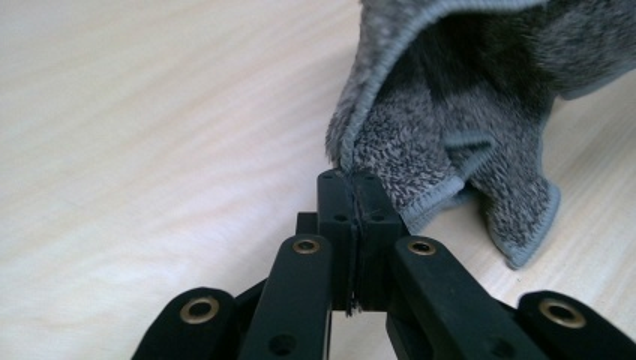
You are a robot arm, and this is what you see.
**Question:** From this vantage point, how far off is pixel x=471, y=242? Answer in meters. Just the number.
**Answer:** 0.157

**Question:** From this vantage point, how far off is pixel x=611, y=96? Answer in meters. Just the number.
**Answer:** 0.218

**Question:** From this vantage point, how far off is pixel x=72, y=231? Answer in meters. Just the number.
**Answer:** 0.152

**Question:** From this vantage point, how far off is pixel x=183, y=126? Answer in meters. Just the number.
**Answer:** 0.189

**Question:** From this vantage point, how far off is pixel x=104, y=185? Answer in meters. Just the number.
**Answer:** 0.166

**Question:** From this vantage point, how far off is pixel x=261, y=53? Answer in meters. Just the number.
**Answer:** 0.227

